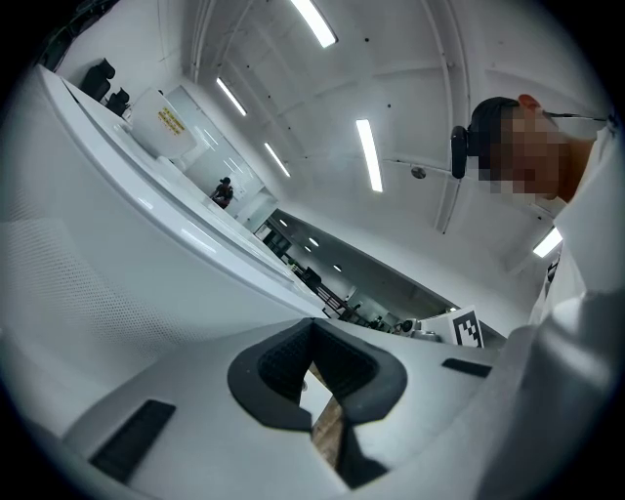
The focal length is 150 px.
Given pixel (205,163) and pixel (385,248), return the one farther from the camera. Tell me briefly.
Of pixel (205,163) and pixel (385,248), the one with the larger depth is pixel (205,163).

Say whether pixel (303,249) is located less than 1000 centimeters from the camera that shot this.
Yes.

Find the depth of pixel (200,133). Tell me briefly.
Relative to the camera, pixel (200,133) sits at a depth of 308 centimeters.

Camera-to-pixel (216,157) range? Tell me briefly.
From the lens, pixel (216,157) is about 369 centimeters away.

What's the camera's distance to pixel (187,153)? Tell me briefly.
The camera is separated from pixel (187,153) by 307 centimeters.

